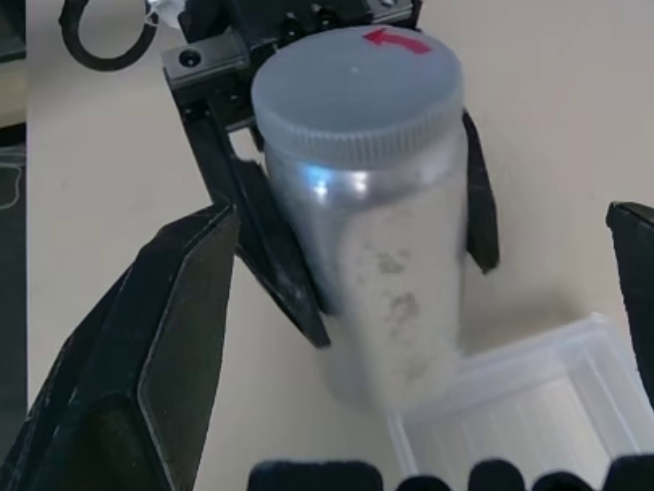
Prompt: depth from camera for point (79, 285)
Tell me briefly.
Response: Roughly 341 mm from the viewpoint.

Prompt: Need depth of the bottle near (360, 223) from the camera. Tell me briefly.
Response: About 149 mm from the camera.

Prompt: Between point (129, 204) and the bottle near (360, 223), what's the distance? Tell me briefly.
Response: Somewhere around 250 mm.

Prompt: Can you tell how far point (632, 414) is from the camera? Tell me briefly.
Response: Depth: 273 mm.

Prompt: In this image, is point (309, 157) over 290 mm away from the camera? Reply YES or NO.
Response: NO

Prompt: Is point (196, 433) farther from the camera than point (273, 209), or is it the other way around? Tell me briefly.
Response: Looks like point (273, 209).

